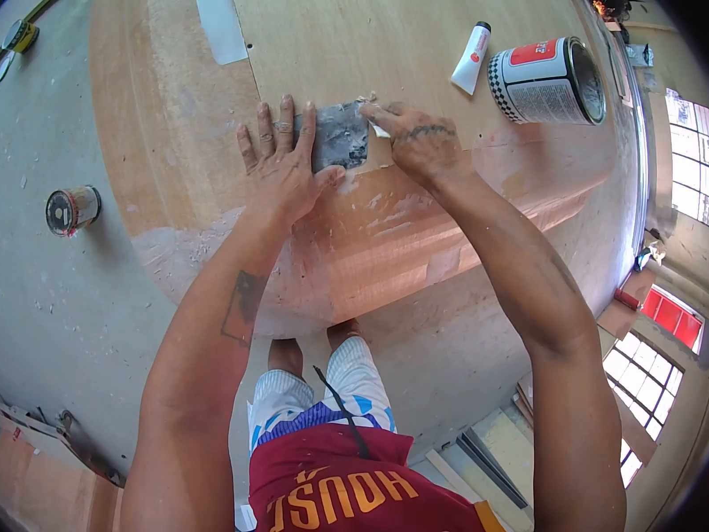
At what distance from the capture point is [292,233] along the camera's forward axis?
1.269ft

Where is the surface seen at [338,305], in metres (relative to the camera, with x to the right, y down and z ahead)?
(-0.040, 0.098, 0.665)

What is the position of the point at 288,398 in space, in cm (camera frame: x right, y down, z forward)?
(-14.8, 31.2, 57.0)

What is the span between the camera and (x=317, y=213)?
0.39 m

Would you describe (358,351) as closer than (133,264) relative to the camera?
Yes

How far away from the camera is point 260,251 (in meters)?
0.26

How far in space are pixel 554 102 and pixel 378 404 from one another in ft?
2.23

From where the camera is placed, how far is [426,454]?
2.03 meters

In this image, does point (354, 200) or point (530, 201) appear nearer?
point (354, 200)

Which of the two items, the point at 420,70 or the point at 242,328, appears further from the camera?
the point at 420,70

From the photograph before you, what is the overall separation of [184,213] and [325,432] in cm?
45.8

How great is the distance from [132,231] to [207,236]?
30.1 cm

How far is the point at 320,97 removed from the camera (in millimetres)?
327

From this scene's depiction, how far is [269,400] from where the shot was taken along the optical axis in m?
0.57

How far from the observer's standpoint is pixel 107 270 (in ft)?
2.42

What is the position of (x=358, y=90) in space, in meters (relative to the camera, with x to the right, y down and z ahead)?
(0.010, -0.258, 0.340)

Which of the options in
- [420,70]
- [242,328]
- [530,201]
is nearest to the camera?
[242,328]

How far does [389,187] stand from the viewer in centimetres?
41.3

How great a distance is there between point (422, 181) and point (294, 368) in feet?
2.11

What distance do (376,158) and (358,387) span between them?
1.537ft

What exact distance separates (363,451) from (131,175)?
2.360ft

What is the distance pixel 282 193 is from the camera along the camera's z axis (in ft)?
0.97

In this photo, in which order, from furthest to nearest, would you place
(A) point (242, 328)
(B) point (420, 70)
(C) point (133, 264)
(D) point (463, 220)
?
(C) point (133, 264), (B) point (420, 70), (D) point (463, 220), (A) point (242, 328)
